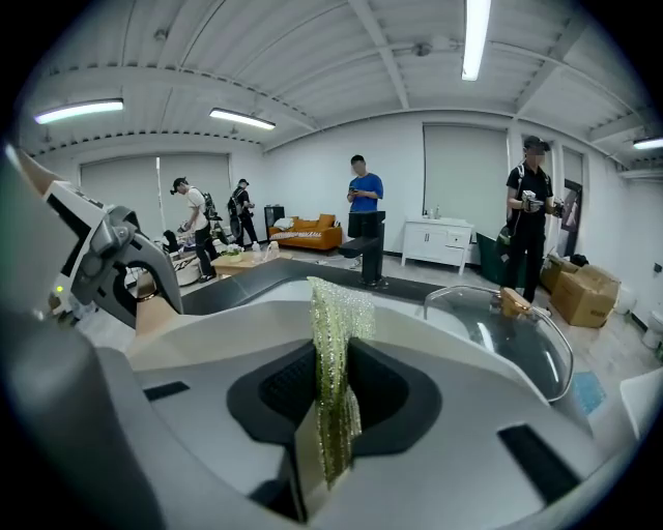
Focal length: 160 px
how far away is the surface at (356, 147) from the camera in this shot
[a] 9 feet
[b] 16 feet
a
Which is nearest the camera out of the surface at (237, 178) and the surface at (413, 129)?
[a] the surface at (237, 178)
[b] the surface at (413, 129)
b
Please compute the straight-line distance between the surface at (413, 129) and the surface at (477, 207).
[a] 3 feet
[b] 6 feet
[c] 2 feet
b
